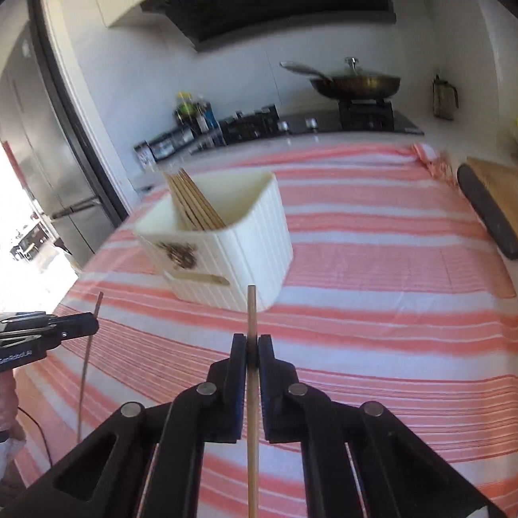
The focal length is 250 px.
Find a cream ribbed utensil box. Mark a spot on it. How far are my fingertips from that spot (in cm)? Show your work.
Where the fingertips would meet: at (252, 343), depth ≈ 12.9 cm
Cream ribbed utensil box: at (211, 267), depth ≈ 25.1 cm
Forward = object depth - fingertip depth = 25.1 - 12.9 = 12.2 cm
Right of the fingertips ≈ -4.1 cm
Down from the fingertips ≈ -4.5 cm
Distance = √(forward² + right² + down²) = √(12.2² + (-4.1)² + (-4.5)²) = 13.6 cm
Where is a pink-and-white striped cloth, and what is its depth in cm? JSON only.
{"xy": [397, 305], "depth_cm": 24.0}
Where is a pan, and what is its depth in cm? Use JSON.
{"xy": [355, 85], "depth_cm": 49.8}
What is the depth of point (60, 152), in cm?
73.0
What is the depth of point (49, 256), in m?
3.54
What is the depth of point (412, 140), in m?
0.44
